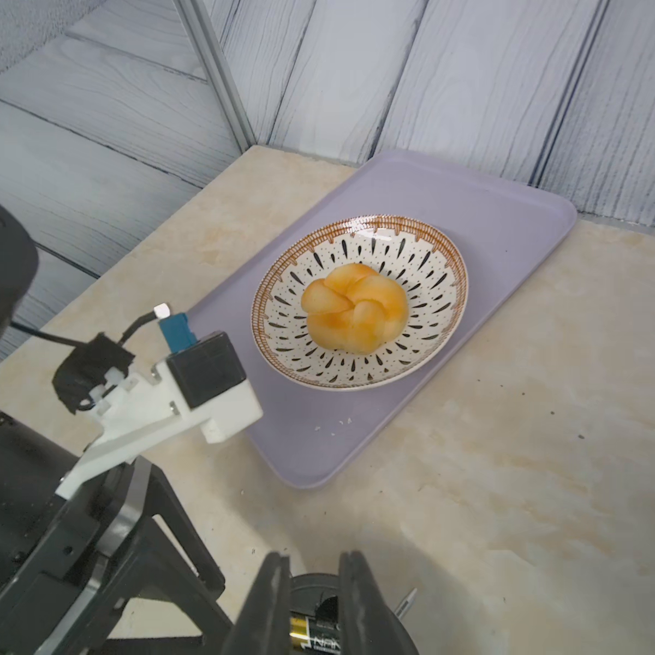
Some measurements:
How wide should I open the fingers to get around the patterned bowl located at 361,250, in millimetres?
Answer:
About 194 mm
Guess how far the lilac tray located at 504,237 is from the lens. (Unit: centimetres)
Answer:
About 36.3 cm
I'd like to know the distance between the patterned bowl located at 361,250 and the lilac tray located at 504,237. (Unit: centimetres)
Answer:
About 14.0 cm
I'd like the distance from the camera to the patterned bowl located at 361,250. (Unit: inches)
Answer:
About 15.4 in
